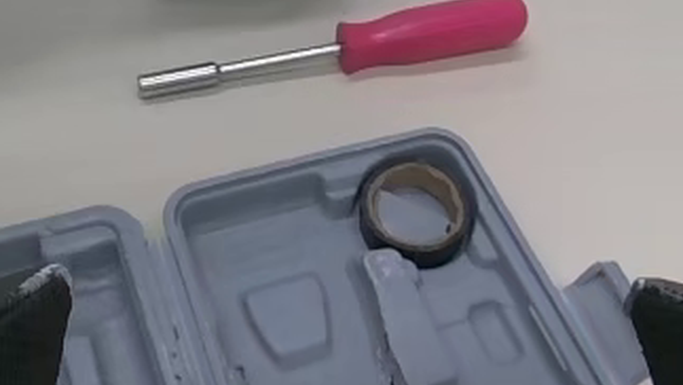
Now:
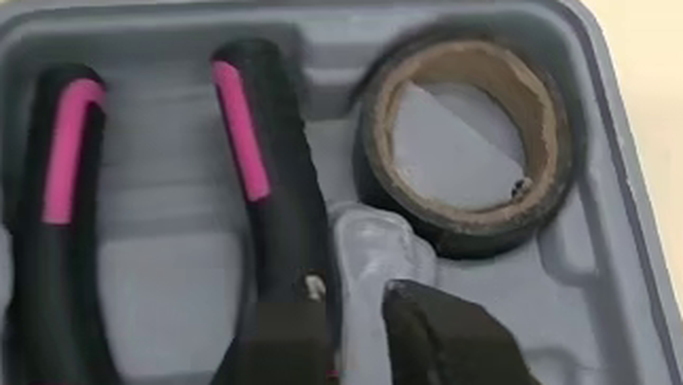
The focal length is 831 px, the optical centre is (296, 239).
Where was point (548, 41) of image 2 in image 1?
[444, 155]
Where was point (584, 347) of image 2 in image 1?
[502, 296]
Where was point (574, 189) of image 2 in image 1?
[475, 221]
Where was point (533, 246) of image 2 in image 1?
[463, 253]
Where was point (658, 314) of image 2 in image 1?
[531, 267]
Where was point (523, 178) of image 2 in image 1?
[449, 223]
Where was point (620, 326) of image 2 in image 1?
[515, 279]
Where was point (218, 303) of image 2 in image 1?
[314, 312]
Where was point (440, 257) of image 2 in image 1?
[418, 267]
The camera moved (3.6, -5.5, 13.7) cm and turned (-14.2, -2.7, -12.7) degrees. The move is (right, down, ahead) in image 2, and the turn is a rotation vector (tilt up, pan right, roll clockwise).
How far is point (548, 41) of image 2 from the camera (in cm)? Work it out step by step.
In image 1: (444, 155)
Lens distortion: small
Without the rotation = (444, 155) rotated by (14.2, 2.7, 12.7) degrees = (533, -21)
Parallax in y = -21 − 41 = -62 px
Pixels from centre = -21 − 239 = -260 px
Depth = (focal length × move down − pixels from centre × move ahead) / parallax = (831 × (-5.5) − (-260) × 13.7) / (-62) = (-4570.5 − (-3562)) / (-62) = -1008.5 / (-62) = 16.3 cm
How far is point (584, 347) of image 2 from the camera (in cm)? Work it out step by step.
In image 1: (502, 296)
Lens distortion: small
Without the rotation = (502, 296) rotated by (14.2, 2.7, 12.7) degrees = (551, 139)
Parallax in y = 139 − 347 = -208 px
Pixels from centre = 139 − 239 = -100 px
Depth = (focal length × move down − pixels from centre × move ahead) / parallax = (831 × (-5.5) − (-100) × 13.7) / (-208) = (-4570.5 − (-1370)) / (-208) = -3200.5 / (-208) = 15.4 cm
